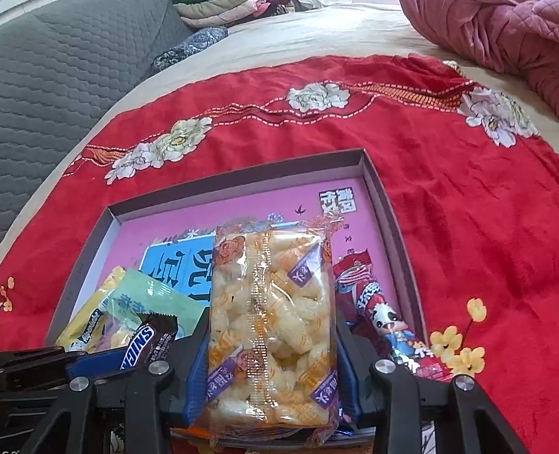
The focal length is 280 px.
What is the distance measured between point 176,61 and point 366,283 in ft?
3.93

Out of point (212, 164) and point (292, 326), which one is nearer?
point (292, 326)

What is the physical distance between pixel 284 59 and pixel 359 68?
25.2 cm

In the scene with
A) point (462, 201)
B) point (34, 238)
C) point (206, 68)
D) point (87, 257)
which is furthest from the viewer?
point (206, 68)

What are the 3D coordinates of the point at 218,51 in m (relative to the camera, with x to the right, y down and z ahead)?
(-0.223, -0.663, 0.872)

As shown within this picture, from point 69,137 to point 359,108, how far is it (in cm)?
83.2

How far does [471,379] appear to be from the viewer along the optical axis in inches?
2.44

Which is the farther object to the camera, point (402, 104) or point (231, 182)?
point (402, 104)

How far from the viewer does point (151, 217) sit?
0.30 metres

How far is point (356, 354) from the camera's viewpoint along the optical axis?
8.2 cm

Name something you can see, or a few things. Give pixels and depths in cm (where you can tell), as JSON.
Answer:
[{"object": "red blanket", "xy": [501, 242], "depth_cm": 16.9}, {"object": "wide bed", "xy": [312, 34], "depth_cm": 71.5}, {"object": "bunched pink quilt", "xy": [547, 39]}, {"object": "grey padded headboard", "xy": [27, 84]}]

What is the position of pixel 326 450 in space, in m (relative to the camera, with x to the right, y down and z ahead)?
(0.024, 0.111, 0.104)

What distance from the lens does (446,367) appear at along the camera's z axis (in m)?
0.13

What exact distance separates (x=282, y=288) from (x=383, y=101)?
0.33 m

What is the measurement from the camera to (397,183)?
0.24 m

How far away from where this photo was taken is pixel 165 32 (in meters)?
1.12

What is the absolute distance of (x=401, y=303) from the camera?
161mm

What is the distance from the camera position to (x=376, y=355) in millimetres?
83
